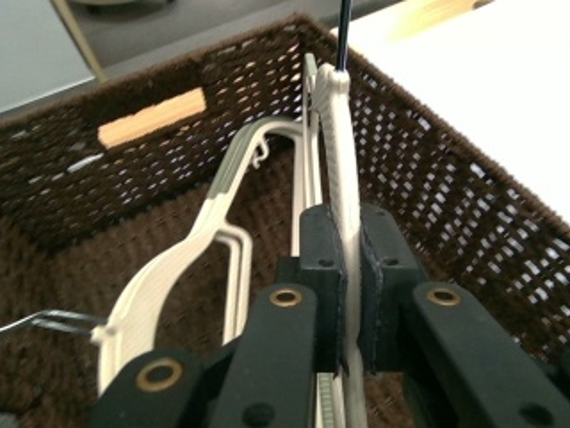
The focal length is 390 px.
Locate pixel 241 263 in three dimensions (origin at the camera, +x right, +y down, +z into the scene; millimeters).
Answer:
(-29, 34, 267)

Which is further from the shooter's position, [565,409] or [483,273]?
[483,273]

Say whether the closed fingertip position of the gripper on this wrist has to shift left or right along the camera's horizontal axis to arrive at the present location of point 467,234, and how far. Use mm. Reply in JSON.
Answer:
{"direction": "right", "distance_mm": 101}

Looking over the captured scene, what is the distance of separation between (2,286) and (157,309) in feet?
0.299

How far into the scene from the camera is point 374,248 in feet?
0.277

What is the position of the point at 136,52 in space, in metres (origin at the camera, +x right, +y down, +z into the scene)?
(-0.566, -0.616, 1.500)

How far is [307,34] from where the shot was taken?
294mm

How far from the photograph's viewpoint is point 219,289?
0.296 m

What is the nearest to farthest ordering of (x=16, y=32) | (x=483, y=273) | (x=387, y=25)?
(x=483, y=273)
(x=387, y=25)
(x=16, y=32)

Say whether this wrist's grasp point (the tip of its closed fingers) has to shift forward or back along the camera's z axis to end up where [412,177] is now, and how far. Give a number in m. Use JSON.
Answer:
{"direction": "forward", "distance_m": 0.153}

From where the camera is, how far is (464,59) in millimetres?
437

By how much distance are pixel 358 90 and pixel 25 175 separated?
23.5cm

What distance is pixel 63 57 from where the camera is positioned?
122.1 cm

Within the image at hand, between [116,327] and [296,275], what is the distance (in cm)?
15.4

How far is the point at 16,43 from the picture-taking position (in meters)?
1.117

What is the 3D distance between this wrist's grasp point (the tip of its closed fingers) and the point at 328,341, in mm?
39

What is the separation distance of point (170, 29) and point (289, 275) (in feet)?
5.708

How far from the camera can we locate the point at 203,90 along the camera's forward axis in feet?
0.958

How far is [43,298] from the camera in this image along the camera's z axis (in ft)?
0.886

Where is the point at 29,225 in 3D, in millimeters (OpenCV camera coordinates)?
(-189, 9, 294)

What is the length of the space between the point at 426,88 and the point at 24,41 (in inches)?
47.08

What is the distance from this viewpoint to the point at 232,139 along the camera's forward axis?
0.342 m

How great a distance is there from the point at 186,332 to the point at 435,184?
0.200 meters

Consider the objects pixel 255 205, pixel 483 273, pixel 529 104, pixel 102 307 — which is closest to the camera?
pixel 483 273

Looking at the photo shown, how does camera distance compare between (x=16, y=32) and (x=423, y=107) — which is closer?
(x=423, y=107)

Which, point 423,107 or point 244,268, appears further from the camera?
point 244,268

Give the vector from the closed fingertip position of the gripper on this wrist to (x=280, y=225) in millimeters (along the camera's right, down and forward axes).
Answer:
(-18, 2, 209)
